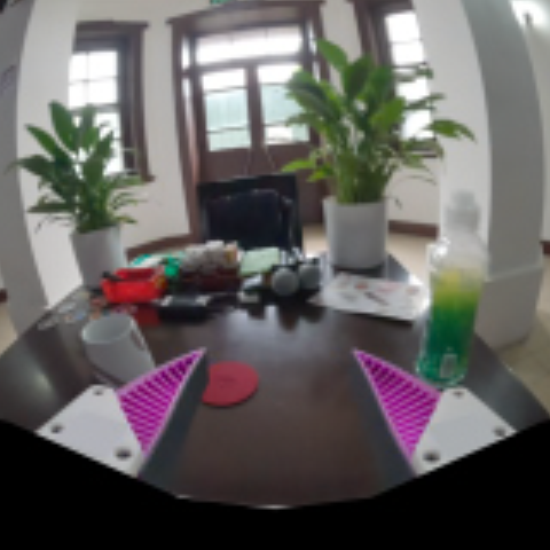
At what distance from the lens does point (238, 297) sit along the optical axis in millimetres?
594

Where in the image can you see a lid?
[232,383]

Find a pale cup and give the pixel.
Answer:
(118,342)

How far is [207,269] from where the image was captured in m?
0.654

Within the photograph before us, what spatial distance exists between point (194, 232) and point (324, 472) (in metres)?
3.549

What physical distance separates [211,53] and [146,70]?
846 millimetres

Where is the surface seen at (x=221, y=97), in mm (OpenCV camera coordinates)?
(-661, -2127, 3156)

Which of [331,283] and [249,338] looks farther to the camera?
[331,283]

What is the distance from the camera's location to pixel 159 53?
8.586 ft

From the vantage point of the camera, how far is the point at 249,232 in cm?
117.8

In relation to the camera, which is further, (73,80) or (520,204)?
(73,80)

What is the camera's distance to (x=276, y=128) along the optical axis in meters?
3.336

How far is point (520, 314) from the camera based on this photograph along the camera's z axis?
1111mm

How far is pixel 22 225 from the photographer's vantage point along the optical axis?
0.994 m

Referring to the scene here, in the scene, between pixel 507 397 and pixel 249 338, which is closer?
pixel 507 397

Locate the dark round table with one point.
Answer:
(304, 403)

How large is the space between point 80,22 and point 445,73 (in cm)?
354.9

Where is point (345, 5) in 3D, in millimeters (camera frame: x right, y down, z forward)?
(836, -3088, 2335)

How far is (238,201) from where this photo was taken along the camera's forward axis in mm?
1142

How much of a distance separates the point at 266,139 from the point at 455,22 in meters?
2.867
